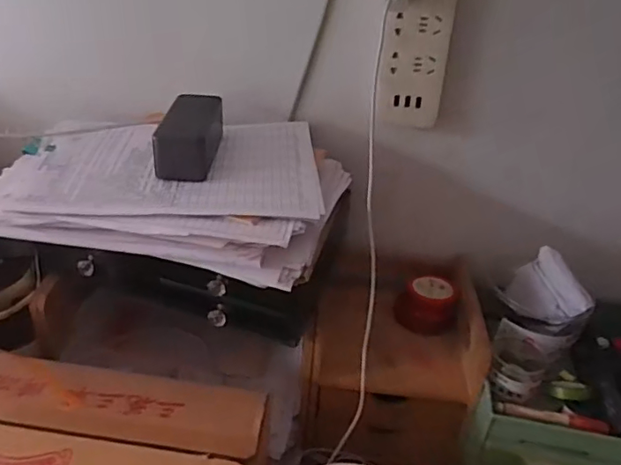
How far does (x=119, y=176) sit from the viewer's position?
1.820ft

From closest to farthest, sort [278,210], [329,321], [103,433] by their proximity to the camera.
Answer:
1. [103,433]
2. [278,210]
3. [329,321]

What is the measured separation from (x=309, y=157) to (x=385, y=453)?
0.441 metres

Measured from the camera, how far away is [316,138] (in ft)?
2.222

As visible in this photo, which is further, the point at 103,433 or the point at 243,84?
the point at 243,84

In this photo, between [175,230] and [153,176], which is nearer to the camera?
[175,230]

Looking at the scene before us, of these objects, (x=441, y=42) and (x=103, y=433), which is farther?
(x=441, y=42)

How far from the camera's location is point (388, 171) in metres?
0.657

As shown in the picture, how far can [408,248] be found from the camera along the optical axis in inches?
27.68

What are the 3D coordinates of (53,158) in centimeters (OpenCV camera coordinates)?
(-27.8, -8.0, 57.6)

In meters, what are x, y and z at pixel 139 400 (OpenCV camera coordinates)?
(-0.159, 0.156, 0.506)

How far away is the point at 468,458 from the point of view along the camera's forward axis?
0.623m

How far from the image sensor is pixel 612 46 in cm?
73.4

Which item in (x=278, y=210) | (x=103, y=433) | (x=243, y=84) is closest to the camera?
(x=103, y=433)

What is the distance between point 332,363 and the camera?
66.7 centimetres

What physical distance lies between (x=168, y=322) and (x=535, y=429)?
0.468 metres

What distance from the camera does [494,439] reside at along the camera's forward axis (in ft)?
1.909

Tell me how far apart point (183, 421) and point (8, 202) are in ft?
0.867

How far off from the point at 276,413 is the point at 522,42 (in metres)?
0.663

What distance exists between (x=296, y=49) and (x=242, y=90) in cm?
7.7

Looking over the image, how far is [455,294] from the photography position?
69.0cm

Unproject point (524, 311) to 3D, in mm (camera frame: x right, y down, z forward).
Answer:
(242, 89, 646)

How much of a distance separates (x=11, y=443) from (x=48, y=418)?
3.3 cm
